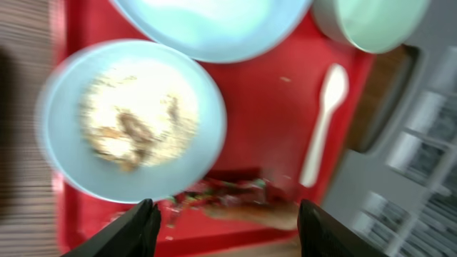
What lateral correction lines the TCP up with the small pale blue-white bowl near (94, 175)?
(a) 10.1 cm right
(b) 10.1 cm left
(b)
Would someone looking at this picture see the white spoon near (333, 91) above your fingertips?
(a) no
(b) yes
(b)
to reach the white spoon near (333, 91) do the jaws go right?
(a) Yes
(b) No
(a)
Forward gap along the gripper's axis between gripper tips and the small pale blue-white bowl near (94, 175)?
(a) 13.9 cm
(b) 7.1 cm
(b)
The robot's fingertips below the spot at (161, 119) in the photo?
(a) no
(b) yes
(b)
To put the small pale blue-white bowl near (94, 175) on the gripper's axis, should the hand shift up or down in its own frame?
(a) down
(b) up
(a)
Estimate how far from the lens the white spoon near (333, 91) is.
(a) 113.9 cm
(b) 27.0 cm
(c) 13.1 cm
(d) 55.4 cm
(b)
